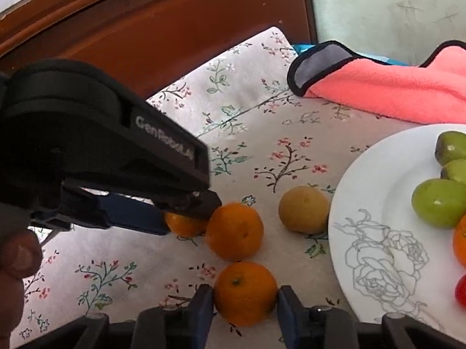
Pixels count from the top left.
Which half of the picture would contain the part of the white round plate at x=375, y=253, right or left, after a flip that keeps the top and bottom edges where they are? Left.
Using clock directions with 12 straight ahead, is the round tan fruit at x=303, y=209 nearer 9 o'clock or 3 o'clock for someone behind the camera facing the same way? 3 o'clock.
